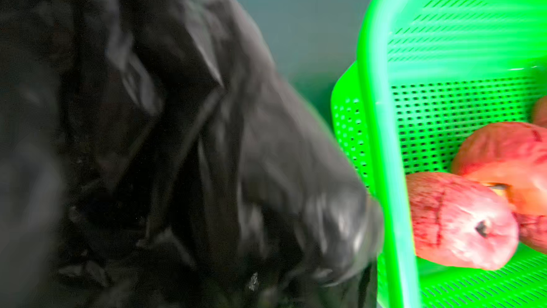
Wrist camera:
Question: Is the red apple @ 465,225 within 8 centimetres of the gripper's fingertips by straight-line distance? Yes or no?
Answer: No.

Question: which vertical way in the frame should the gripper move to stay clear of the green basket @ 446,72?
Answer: down

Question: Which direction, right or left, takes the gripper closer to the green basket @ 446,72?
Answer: right

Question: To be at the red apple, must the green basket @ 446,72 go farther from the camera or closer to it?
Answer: closer

